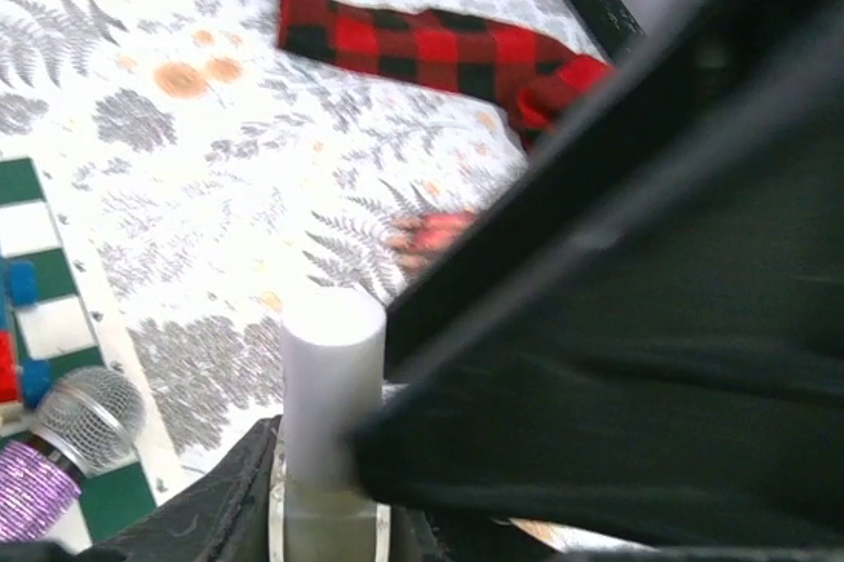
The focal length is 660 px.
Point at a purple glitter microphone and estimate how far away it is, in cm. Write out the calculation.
Pixel: (23, 490)
Edges: (6, 445), (72, 503)
Span in pixels = sqrt((72 - 6)**2 + (503 - 445)**2) = 88 px
Actual span ~ 4.1 cm
Distance from the camera = focal length * actual span / span in pixels = 660 * 4.1 / 88 = 30.7 cm
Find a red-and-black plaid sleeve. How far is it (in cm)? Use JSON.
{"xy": [476, 57], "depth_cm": 60.0}
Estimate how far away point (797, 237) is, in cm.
6.0
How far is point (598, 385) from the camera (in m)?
0.07
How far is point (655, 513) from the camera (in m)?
0.08
